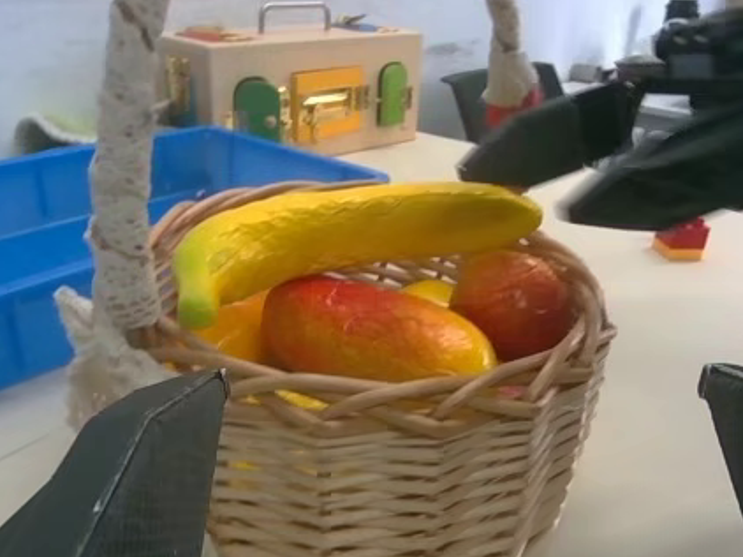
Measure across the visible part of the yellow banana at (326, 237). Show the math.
True size ≈ 12.4 cm
Opposite edges: (177, 278), (505, 190)
Size in the image = √((505 − 177)² + (278 − 190)²) = 340 px
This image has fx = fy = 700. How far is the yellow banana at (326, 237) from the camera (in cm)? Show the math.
Distance = focal length × true size ÷ size in the image = 700 × 12.4 ÷ 340 = 25.5 cm
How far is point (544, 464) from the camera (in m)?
0.23
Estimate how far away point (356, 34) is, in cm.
77.5
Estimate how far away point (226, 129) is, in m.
0.66
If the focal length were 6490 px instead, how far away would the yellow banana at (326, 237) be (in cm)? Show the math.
Distance = focal length × true size ÷ size in the image = 6490 × 12.4 ÷ 340 = 236.7 cm
